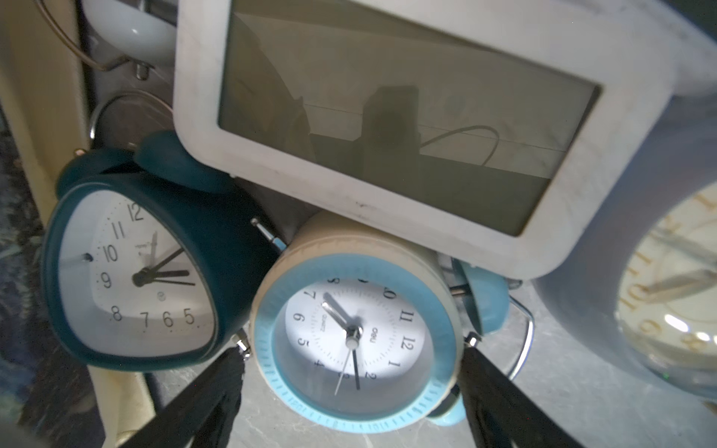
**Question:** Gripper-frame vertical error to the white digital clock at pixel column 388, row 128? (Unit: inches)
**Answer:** Up 3.0 inches

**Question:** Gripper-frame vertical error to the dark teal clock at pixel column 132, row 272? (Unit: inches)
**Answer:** Up 0.7 inches

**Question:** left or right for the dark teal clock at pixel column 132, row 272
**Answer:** Left

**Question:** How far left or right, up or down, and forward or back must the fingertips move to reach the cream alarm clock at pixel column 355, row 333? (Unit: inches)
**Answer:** Right 0.0 inches, then up 0.1 inches, then forward 0.4 inches

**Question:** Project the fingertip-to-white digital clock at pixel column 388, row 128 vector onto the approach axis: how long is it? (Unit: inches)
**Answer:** 0.8 inches

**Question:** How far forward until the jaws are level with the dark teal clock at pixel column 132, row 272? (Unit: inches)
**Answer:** 1.0 inches

